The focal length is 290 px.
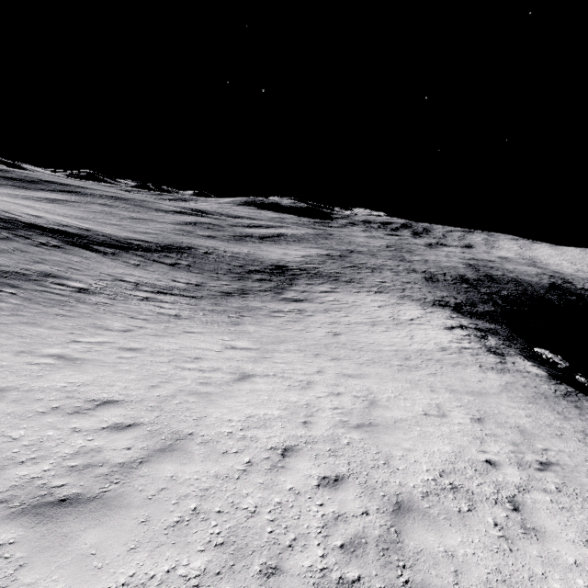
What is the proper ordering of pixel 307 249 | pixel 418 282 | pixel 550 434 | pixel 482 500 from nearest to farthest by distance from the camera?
pixel 482 500 < pixel 550 434 < pixel 418 282 < pixel 307 249

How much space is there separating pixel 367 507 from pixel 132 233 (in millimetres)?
43790

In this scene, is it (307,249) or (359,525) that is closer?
(359,525)

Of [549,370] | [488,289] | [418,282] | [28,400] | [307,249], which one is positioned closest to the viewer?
[28,400]

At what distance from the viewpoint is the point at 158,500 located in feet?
13.7

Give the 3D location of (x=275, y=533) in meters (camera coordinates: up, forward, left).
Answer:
(-3.19, 3.92, 0.25)

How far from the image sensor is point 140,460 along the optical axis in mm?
4926

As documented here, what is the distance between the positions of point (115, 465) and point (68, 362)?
16.5 ft

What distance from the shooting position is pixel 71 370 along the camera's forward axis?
25.5ft

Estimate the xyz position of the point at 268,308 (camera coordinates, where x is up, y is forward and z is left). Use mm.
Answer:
(-1119, 23109, 1986)

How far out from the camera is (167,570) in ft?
10.6

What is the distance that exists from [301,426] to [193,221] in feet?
233

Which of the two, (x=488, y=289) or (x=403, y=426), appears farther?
(x=488, y=289)

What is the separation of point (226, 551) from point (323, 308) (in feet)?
73.4

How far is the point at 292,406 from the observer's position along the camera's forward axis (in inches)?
316

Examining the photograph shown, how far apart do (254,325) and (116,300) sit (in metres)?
8.11

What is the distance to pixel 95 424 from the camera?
564 centimetres

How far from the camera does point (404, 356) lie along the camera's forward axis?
15133 mm

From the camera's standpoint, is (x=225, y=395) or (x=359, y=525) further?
(x=225, y=395)

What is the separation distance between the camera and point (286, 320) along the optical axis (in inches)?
808

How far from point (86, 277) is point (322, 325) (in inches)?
646

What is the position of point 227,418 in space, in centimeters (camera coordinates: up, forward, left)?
(-290, 685, 155)

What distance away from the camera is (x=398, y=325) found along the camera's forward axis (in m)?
22.1
